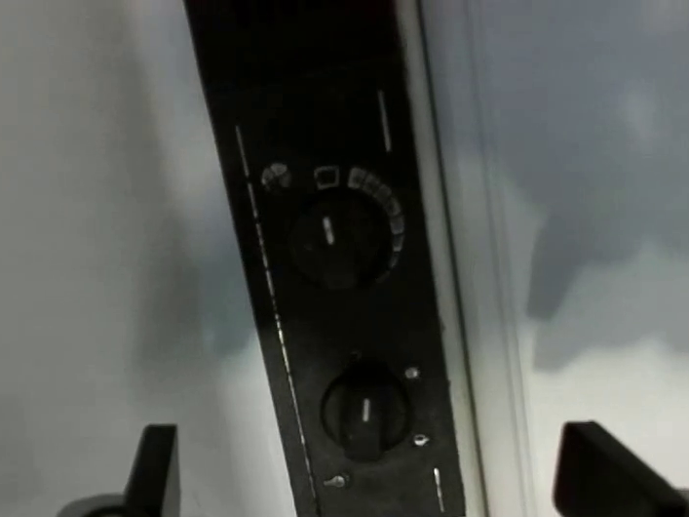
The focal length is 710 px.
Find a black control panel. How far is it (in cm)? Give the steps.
Location: (367, 316)
Edge pixels: (245, 271), (427, 242)
Span in the image = √((427 - 245)² + (271 - 242)²) = 184 px
Physical span ≈ 4.9 cm
Distance = focal length · physical span / span in the image = 710 · 4.9 / 184 = 18.9 cm
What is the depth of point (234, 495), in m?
0.21
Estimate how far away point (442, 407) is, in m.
0.20
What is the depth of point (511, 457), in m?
0.21
